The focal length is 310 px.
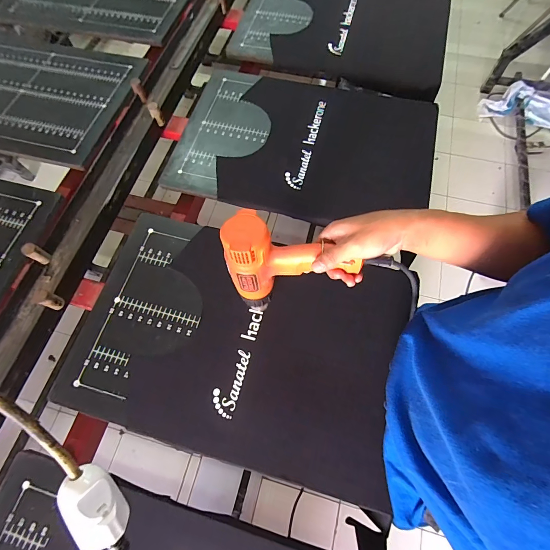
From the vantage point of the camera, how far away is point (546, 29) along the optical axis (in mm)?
1708

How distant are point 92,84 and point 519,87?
242.7 centimetres

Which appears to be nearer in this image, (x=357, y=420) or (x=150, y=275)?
(x=357, y=420)

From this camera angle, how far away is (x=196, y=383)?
538 millimetres

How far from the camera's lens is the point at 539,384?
235mm

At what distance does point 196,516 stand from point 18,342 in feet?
1.456

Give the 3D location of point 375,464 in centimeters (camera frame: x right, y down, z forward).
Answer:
(16.0, 30.2, 48.8)

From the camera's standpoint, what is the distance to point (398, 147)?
78.9 centimetres

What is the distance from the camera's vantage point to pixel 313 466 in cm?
48.8

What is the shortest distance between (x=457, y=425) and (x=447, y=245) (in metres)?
0.207

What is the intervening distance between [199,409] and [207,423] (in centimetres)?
2.7

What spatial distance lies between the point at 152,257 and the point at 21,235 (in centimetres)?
30.2

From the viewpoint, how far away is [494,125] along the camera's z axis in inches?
79.49

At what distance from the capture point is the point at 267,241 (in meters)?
0.385

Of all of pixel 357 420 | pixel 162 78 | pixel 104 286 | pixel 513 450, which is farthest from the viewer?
pixel 162 78

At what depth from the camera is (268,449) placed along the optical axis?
1.629ft

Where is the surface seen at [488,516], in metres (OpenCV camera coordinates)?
(0.175, 0.198, 0.251)

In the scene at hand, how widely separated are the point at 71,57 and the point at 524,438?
1294mm

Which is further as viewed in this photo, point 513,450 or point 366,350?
point 366,350

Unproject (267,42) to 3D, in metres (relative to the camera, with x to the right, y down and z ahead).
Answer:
(-0.023, -0.677, 0.890)

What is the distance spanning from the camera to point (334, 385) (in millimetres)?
544

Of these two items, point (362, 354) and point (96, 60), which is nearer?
point (362, 354)

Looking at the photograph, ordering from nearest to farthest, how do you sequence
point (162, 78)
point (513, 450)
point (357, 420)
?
point (513, 450) → point (357, 420) → point (162, 78)
